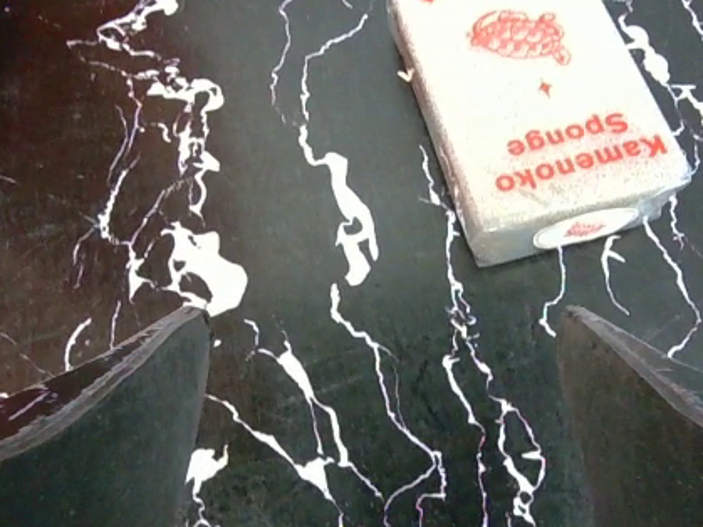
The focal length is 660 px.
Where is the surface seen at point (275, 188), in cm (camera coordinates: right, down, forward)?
(-2.7, -2.7, 23.6)

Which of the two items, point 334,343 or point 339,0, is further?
point 339,0

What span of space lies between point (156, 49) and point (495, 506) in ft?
0.702

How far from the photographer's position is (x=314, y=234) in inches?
8.93

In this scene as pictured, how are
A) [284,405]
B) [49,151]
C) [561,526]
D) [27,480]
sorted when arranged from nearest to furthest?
[27,480], [561,526], [284,405], [49,151]

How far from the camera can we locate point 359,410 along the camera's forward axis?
201mm

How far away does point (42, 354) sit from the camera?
22.0cm

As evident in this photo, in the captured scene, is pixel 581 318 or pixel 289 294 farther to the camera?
pixel 289 294

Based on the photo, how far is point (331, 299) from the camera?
0.710ft

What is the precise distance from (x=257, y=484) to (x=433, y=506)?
0.169 feet

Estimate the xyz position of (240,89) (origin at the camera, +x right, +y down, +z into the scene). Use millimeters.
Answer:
(-43, -68, 256)

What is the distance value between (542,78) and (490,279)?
0.068 m

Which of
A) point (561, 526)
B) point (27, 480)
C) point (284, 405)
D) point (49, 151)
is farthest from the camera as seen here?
point (49, 151)

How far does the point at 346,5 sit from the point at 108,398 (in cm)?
21.5

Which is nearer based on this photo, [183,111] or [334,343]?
[334,343]

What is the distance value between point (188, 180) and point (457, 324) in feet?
0.362

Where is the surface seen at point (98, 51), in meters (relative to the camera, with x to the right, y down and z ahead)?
(-0.104, -0.087, 0.273)

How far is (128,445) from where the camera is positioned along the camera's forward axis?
4.13 inches

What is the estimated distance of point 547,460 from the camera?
0.188 metres

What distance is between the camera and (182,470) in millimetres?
132

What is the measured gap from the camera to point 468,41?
22.0cm

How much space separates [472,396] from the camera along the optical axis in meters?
0.199

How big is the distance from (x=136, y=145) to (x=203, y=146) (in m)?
0.026
